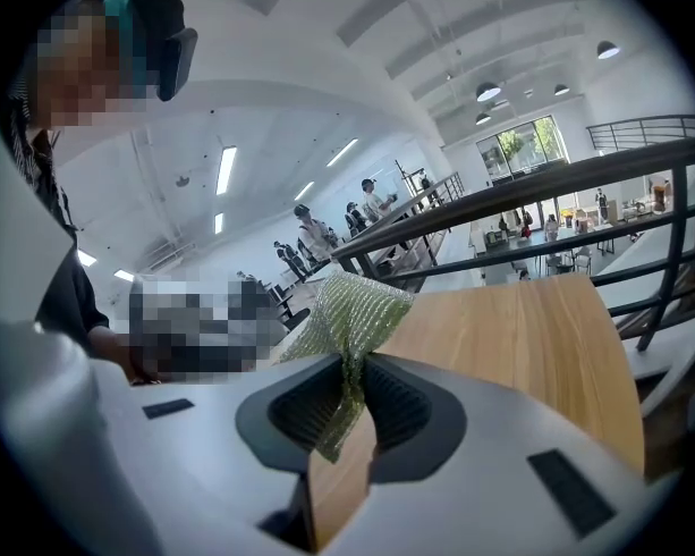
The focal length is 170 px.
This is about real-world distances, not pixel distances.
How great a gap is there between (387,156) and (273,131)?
3065 mm

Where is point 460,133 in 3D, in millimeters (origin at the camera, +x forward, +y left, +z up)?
(4073, -3938, 5015)

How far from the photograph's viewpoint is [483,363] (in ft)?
0.911

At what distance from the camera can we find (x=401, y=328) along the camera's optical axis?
0.522 metres

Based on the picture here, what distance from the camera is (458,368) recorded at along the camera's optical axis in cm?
30.7

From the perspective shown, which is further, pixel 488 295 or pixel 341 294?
pixel 488 295

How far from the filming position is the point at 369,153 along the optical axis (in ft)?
14.054

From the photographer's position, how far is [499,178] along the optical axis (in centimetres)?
425.9

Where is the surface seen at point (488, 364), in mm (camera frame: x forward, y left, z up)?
(270, -286, -183)

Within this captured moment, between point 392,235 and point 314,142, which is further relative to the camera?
point 314,142

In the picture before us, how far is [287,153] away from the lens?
3.768 m

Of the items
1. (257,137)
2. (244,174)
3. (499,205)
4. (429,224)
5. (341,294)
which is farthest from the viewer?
(244,174)

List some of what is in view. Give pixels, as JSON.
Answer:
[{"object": "cloth", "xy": [350, 313]}]

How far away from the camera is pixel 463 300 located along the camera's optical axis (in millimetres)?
469

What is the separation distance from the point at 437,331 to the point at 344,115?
4990 mm

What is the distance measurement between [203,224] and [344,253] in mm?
5708

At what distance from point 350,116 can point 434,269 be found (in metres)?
4.820

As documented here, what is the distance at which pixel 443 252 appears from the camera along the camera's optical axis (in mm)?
2258
